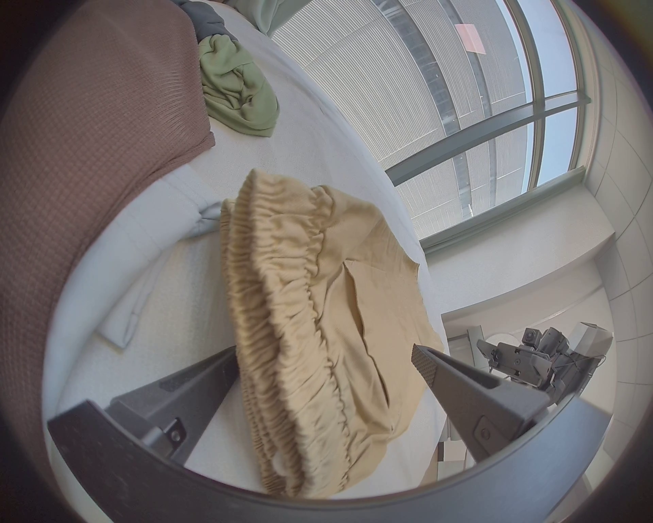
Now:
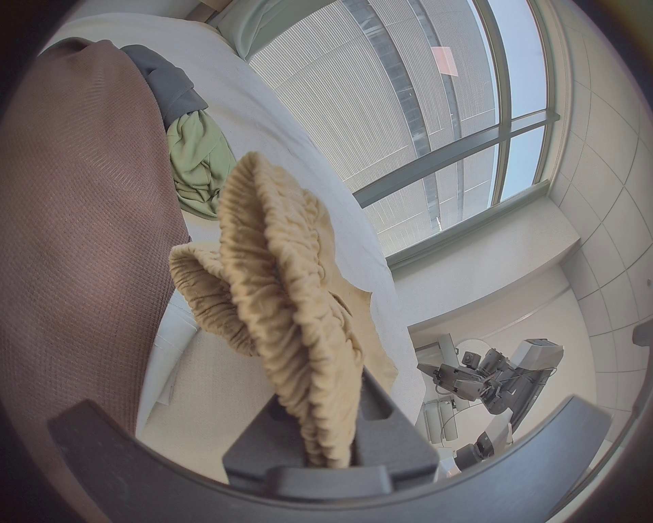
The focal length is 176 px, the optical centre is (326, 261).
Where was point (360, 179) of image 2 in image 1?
[388, 161]
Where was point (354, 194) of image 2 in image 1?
[385, 171]
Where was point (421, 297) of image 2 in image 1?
[451, 285]
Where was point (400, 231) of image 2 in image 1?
[431, 215]
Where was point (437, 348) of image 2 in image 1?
[466, 340]
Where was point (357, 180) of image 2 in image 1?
[385, 163]
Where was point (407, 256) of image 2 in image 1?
[438, 241]
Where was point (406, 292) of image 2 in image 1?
[436, 280]
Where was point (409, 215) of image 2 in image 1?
[441, 198]
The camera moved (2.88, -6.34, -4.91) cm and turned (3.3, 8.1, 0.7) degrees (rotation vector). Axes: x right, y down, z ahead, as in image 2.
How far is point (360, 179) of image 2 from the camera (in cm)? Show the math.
Same point in image 1: (388, 161)
Lens distortion: too large to triangulate
Depth by eye ≈ 140.4 cm
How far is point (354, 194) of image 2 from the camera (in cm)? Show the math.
Same point in image 1: (385, 171)
Lens distortion: too large to triangulate
Depth by eye ≈ 150.7 cm
